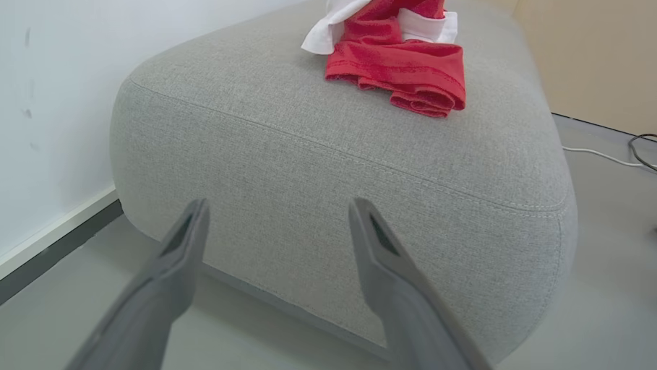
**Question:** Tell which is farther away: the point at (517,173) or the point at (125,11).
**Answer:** the point at (125,11)

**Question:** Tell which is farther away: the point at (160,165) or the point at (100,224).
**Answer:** the point at (100,224)

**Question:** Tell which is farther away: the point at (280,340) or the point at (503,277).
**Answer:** the point at (280,340)

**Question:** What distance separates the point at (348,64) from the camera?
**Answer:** about 39.8 cm

